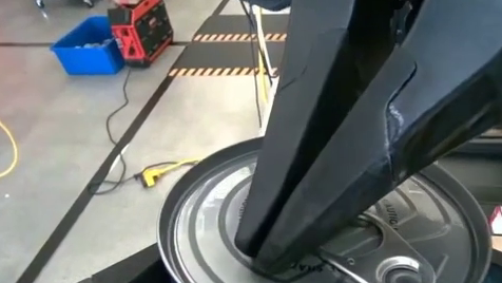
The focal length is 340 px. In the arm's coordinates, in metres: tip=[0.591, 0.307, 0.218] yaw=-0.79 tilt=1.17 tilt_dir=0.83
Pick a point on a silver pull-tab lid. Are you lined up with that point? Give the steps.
Silver pull-tab lid: pixel (326, 281)
Going straight down, the gripper lands at: (317, 249)
Gap right in the image: about 0.001 m
Gap up in the image: about -0.025 m
Image right, in the arm's axes = (cos(yaw), sin(yaw)) = (cos(-0.79), sin(-0.79)) = (0.704, -0.710)
Image up, in the arm's axes = (-sin(yaw), cos(yaw)) = (0.710, 0.704)
Move = gap right * image right + gap up * image up = 0.001 * (0.704, -0.710) + (-0.025) * (0.710, 0.704) = (-0.017, -0.018) m
Goal = tip + move = (0.591, 0.307) + (-0.017, -0.018) = (0.574, 0.289) m
Length of the move = sqrt((-0.017)^2 + (-0.018)^2) = 0.025 m
Lined up (within 0.02 m)? 0.025 >= 0.02, so no
